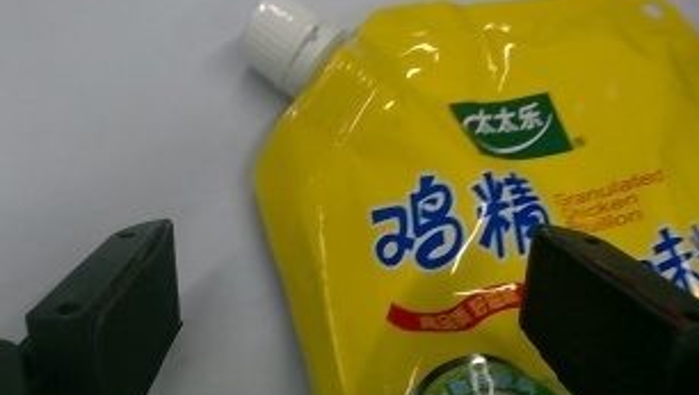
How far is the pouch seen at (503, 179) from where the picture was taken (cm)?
12.9 cm
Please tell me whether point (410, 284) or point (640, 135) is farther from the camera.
point (640, 135)
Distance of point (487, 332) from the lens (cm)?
10.9 cm
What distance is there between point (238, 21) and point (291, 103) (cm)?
3.0 cm
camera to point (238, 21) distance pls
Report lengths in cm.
14.2 cm
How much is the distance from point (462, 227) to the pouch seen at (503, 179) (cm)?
1.9 cm
